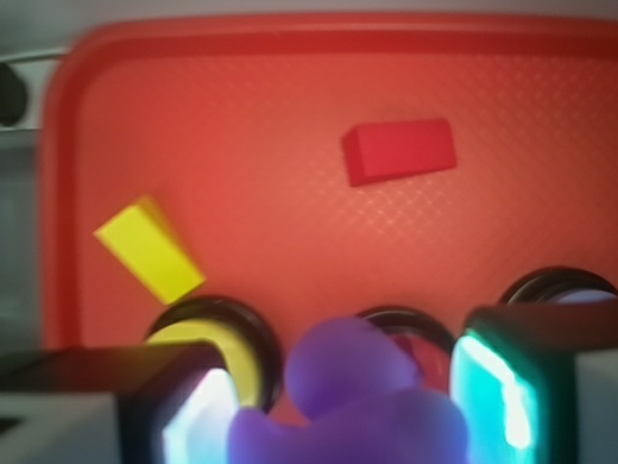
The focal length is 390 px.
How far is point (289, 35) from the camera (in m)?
0.222
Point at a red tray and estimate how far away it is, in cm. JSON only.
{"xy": [219, 118], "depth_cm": 23.6}
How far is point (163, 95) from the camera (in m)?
0.236
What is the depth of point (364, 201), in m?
0.235
